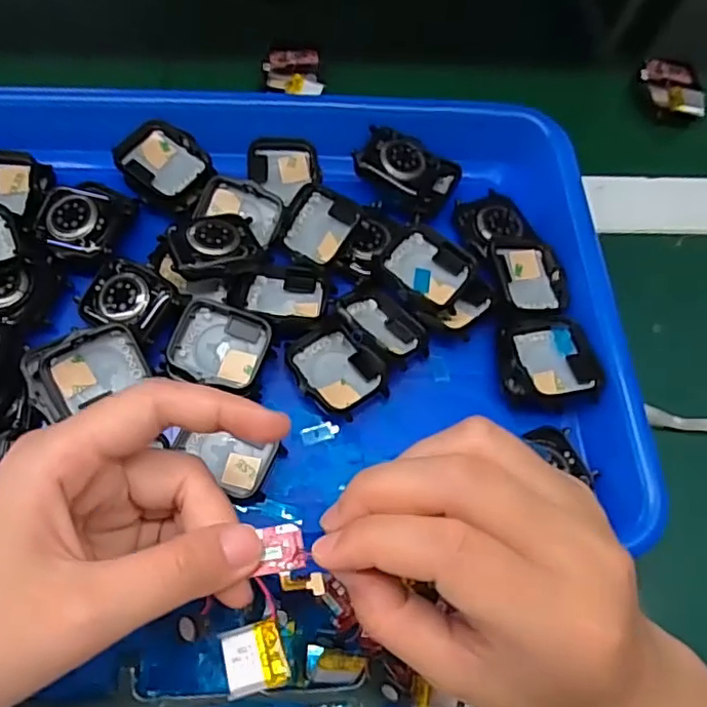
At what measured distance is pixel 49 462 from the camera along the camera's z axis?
0.17m

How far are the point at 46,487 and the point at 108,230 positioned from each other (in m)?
0.16

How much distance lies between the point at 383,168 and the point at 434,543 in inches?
8.90

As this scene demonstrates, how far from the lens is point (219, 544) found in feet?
0.58

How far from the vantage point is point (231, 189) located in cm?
32.3

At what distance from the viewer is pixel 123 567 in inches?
6.48

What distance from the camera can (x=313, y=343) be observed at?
11.78 inches

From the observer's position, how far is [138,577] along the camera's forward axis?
162 millimetres

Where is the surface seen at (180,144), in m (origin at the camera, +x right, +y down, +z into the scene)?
(-0.091, -0.108, 0.327)

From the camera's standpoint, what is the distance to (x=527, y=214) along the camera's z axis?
1.171ft

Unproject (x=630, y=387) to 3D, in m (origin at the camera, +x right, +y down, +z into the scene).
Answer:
(0.122, 0.016, 0.293)

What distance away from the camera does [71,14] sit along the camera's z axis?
70.63 inches

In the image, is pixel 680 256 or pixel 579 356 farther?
pixel 680 256

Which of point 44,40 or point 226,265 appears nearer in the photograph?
point 226,265

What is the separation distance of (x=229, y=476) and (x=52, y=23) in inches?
77.59

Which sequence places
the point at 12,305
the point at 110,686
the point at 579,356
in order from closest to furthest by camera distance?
the point at 110,686
the point at 12,305
the point at 579,356

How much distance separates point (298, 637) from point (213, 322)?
0.14m

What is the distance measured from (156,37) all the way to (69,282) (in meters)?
1.95

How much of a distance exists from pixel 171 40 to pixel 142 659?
2097mm

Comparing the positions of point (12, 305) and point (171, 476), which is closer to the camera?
point (171, 476)

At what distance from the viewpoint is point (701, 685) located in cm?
20.8

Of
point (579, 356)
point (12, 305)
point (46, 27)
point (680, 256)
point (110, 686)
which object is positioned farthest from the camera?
point (46, 27)

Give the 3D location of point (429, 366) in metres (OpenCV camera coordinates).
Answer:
(0.035, 0.007, 0.307)
